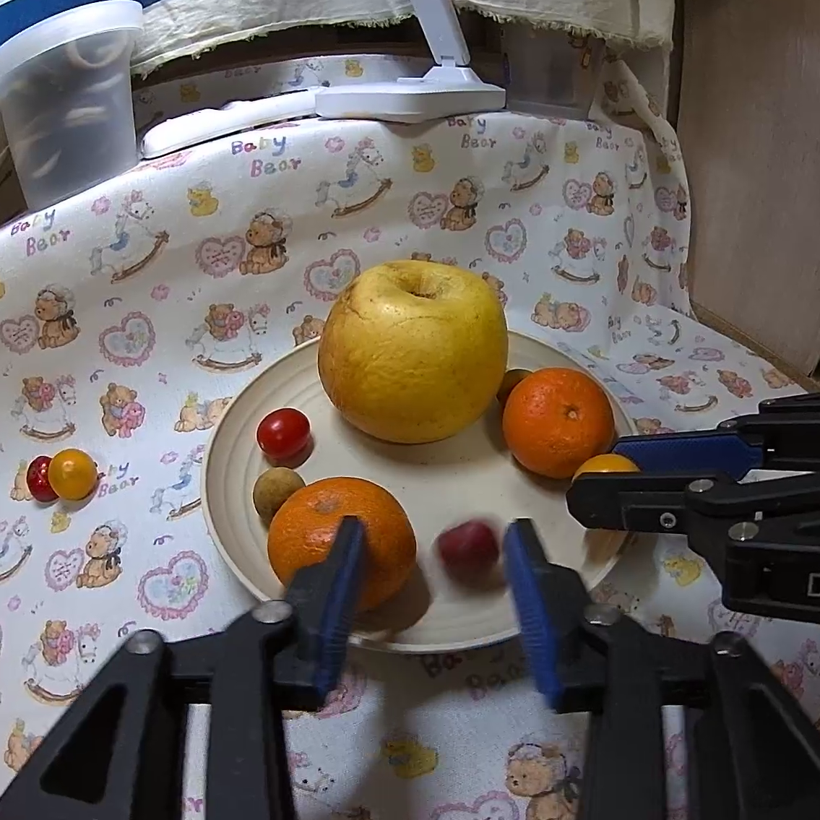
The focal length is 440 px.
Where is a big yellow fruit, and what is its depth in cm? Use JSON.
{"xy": [413, 352], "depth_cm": 17.2}
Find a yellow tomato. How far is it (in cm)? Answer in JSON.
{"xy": [71, 475], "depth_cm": 17.9}
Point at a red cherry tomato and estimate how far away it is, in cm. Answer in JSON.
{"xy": [285, 433], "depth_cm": 20.1}
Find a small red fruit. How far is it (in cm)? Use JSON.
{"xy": [469, 548], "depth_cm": 14.8}
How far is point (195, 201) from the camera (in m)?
0.19
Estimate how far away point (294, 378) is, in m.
0.24
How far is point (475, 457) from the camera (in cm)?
20.9
